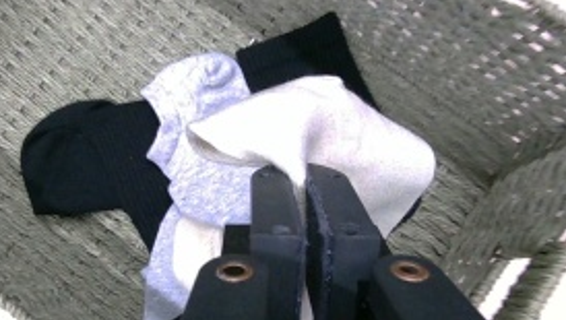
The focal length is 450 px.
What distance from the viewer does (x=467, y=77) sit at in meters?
0.274

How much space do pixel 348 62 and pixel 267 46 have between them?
0.183 feet

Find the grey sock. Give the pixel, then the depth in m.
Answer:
(195, 98), 0.283 m

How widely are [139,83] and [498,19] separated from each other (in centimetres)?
21.8

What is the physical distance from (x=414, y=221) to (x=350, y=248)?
23.7cm

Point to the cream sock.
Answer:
(335, 137)

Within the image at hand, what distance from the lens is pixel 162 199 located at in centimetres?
27.8

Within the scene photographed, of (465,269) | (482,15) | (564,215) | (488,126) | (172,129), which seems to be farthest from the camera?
(488,126)

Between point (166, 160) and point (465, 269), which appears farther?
point (166, 160)

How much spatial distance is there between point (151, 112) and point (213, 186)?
0.068 m

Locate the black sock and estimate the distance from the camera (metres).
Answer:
(81, 160), 0.281 metres

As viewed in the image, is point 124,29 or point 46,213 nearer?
point 46,213

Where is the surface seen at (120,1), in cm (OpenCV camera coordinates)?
(-11.5, -11.3, 31.5)

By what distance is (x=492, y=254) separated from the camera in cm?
23.7

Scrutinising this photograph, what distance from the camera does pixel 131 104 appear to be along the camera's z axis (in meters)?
0.289

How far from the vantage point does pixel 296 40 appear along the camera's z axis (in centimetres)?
30.5

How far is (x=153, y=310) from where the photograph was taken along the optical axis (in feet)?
0.844

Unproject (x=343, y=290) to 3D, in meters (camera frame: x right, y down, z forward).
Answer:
(0.010, 0.022, 0.076)

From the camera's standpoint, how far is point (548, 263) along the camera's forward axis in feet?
0.622

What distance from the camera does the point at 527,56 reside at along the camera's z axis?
23.2 cm
